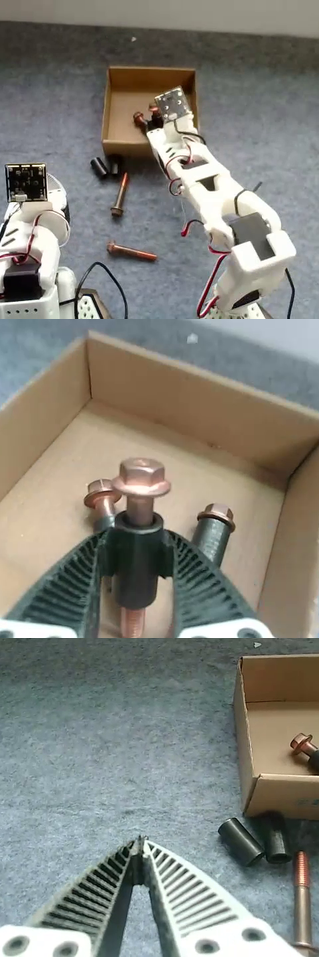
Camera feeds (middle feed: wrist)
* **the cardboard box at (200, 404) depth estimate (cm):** 18.9
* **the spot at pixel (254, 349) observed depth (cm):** 28.8
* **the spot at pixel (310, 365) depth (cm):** 28.2
